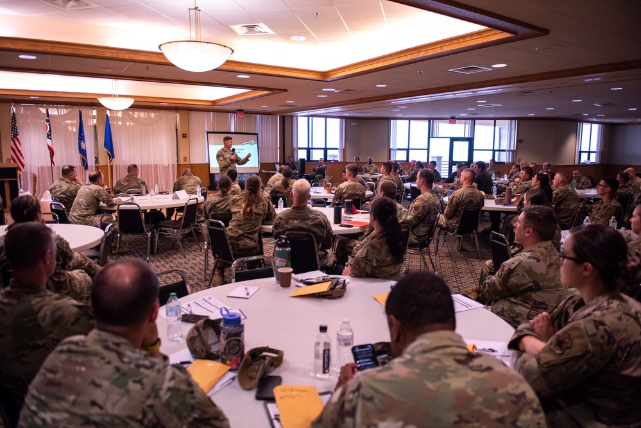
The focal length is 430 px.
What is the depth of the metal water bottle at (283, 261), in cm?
306.6
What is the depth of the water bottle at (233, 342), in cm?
187.0
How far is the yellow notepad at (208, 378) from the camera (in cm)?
177.5
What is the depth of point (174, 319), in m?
2.254
